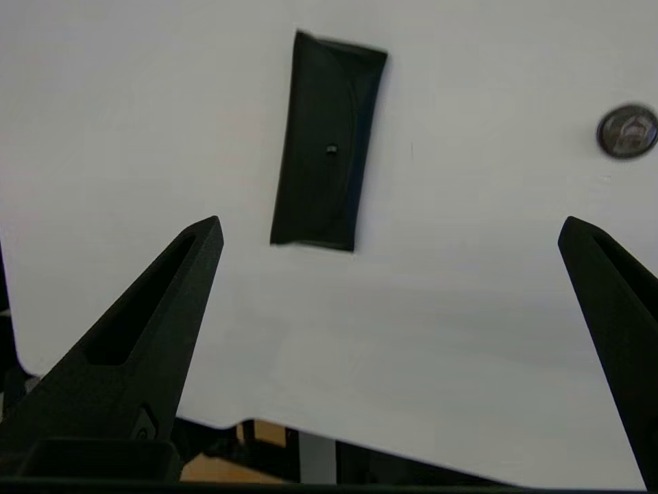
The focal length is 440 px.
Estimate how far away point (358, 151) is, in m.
0.35
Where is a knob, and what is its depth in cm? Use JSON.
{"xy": [628, 130], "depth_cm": 28.9}
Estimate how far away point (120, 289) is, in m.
0.53
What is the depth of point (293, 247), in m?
0.42
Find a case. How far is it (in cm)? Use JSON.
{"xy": [327, 140], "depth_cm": 35.1}
